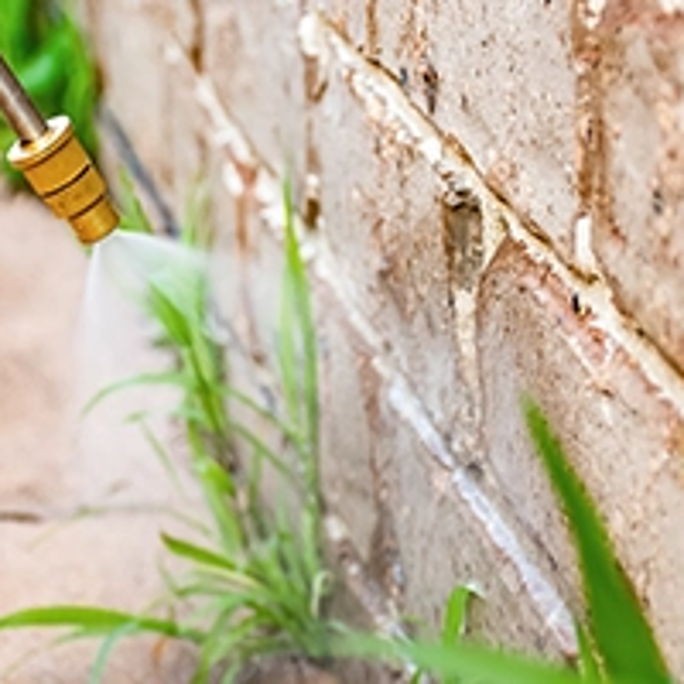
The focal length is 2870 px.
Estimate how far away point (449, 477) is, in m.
0.92
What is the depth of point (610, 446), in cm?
76.7
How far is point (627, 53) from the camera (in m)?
0.72
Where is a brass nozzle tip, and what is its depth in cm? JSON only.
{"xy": [66, 179], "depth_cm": 89.0}
